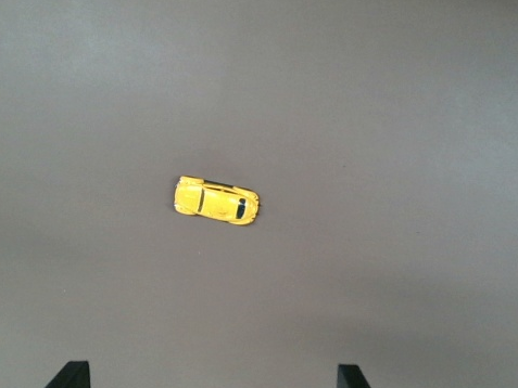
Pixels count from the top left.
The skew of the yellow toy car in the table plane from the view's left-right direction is 12 deg.
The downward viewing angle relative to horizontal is 84 deg.
